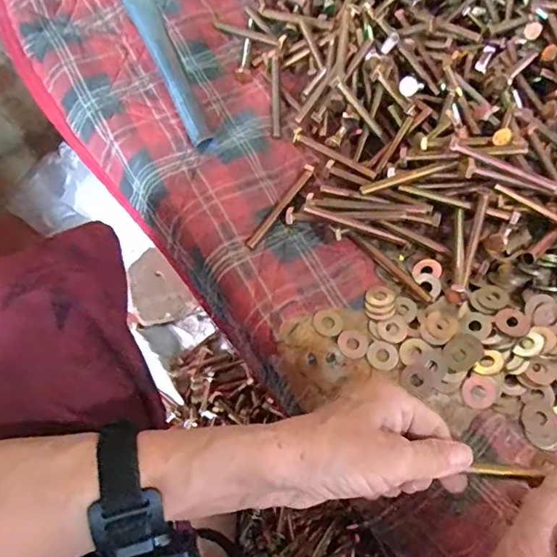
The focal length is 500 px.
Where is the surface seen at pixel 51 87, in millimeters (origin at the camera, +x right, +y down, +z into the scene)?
(-237, -200, 540)

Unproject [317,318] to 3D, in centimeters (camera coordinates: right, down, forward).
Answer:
(3.2, 3.3, 40.6)

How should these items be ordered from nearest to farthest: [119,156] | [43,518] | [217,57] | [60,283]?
[43,518] < [60,283] < [119,156] < [217,57]

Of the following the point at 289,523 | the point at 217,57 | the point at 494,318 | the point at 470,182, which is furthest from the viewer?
the point at 289,523

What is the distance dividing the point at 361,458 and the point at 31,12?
0.601m

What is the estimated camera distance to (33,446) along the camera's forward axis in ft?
0.875

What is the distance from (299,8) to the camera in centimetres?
56.5

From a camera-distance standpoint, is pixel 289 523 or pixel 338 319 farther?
pixel 289 523

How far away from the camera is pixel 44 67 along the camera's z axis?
548 mm

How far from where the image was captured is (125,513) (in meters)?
0.255

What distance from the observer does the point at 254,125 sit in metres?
0.510

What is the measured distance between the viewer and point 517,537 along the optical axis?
255mm

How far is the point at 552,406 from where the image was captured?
36.0 cm

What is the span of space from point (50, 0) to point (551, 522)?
2.265 ft

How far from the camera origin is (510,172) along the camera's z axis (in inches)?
16.53

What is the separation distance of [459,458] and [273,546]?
40.8 cm

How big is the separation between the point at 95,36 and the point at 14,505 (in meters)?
0.504

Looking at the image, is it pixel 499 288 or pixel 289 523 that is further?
pixel 289 523

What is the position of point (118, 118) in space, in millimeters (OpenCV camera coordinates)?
(-158, -158, 508)

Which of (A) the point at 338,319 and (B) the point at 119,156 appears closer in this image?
(A) the point at 338,319

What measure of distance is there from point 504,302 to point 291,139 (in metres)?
0.260

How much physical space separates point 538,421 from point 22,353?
0.352m

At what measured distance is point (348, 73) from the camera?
498mm
